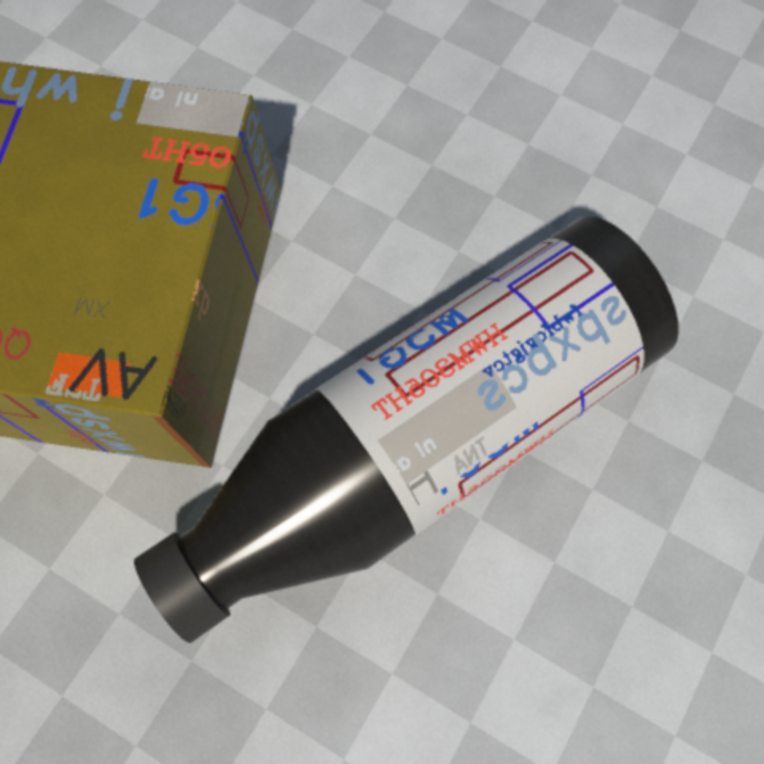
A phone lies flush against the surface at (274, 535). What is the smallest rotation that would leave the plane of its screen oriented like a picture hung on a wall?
~59°

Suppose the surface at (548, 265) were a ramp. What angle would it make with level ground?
~28°

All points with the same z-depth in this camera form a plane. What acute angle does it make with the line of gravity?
~69°

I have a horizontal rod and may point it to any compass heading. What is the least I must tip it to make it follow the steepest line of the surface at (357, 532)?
~48°

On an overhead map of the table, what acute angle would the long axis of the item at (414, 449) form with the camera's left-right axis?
~35°

